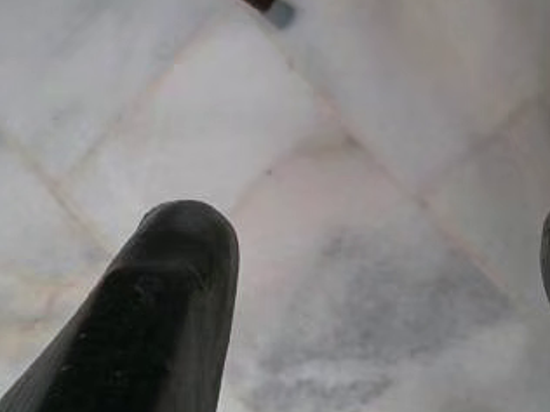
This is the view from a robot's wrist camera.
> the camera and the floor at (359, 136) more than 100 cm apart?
No.
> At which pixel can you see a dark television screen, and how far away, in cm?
This image doesn't seem to have a dark television screen in it.
